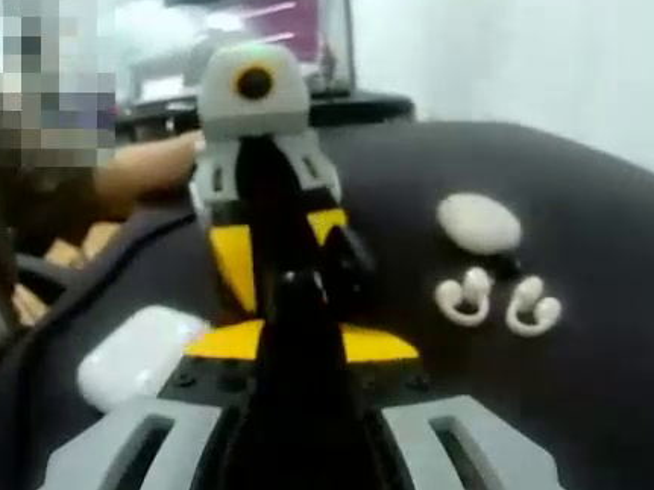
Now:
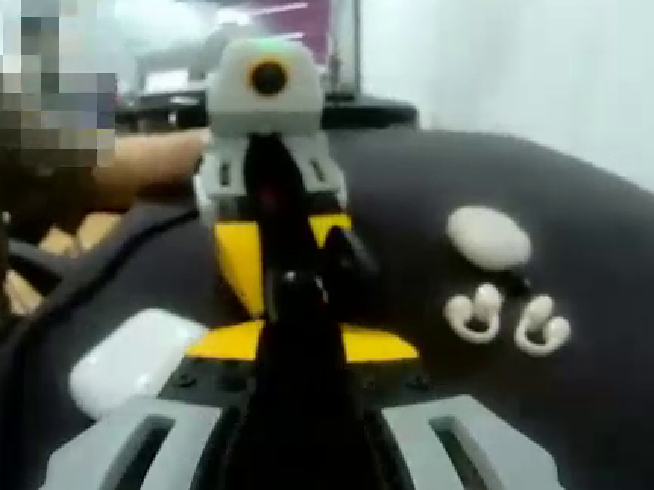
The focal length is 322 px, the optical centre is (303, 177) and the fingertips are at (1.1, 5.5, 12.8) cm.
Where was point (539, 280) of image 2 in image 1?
[530, 262]
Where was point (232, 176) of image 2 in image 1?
[225, 182]
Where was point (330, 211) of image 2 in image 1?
[326, 207]
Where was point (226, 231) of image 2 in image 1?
[220, 235]
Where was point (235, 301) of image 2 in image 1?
[233, 299]
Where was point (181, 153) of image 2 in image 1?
[177, 159]
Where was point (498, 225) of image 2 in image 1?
[490, 211]
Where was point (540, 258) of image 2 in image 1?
[531, 240]
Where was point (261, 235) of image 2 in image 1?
[252, 239]
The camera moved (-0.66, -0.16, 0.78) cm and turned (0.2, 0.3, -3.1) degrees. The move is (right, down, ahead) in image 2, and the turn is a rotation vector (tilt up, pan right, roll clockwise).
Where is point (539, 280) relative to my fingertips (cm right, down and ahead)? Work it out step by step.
Same point in image 1: (530, 262)
Lens distortion: too large to triangulate
Depth ≈ 15.2 cm
Right of the camera ≈ 14.6 cm
Down from the camera ≈ 6.4 cm
Offset = (right, down, depth) − fingertips = (14.6, 6.4, 15.2) − (1.1, 5.5, 12.8) = (13.5, 0.9, 2.4) cm
Is that point where the fingertips would close? no
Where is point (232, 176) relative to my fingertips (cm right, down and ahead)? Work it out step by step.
Same point in image 1: (225, 182)
Lens distortion: small
With the camera's turn undone = (225, 182) rotated by (-0.2, -0.3, 3.1) degrees = (223, 179)
Disparity in x = 223 − 232 = -9 px, too small to triangulate
Depth ≈ 18.5 cm
Right of the camera = (x − centre x) × depth ÷ focal length = (232 − 303) × 18.5 ÷ 322 = -4.1 cm
Down from the camera = (y − centre y) × depth ÷ focal length = (176 − 177) × 18.5 ÷ 322 = -0.1 cm
Offset = (right, down, depth) − fingertips = (-4.1, -0.1, 18.5) − (1.1, 5.5, 12.8) = (-5.2, -5.6, 5.7) cm
Is that point where the fingertips would close? no
